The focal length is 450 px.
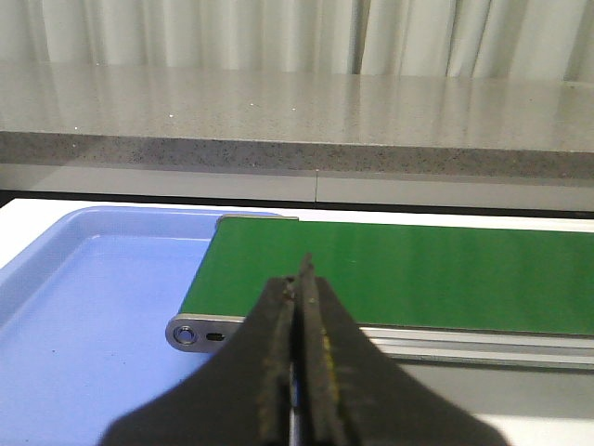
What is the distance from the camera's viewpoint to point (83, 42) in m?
1.126

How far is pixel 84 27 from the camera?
3.668 ft

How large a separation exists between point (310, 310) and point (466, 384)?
0.992 ft

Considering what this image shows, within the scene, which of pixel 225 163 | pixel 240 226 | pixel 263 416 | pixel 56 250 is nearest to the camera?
pixel 263 416

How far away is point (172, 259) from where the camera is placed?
0.490m

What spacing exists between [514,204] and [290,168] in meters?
0.313

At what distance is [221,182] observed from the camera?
630 mm

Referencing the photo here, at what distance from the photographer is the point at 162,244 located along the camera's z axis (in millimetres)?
518

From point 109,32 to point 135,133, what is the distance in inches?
24.46

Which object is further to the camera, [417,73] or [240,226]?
[417,73]

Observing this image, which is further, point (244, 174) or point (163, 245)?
point (244, 174)

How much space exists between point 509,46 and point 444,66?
0.167 metres

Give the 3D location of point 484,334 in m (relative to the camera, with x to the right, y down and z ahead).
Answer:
(0.122, 0.086, 0.300)

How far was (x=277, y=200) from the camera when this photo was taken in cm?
64.2

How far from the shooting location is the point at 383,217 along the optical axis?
2.007 feet

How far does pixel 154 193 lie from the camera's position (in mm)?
640

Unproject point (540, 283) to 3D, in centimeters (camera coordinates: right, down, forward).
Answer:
(18.6, 6.2, 35.1)

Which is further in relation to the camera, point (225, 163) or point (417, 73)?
point (417, 73)

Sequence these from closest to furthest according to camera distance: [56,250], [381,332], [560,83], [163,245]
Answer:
[381,332] → [56,250] → [163,245] → [560,83]

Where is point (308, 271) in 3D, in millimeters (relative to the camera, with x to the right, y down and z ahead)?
(3, 18, 119)

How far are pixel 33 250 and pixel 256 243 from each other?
8.80 inches

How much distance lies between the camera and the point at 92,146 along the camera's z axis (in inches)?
23.64

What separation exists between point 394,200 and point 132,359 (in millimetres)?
401
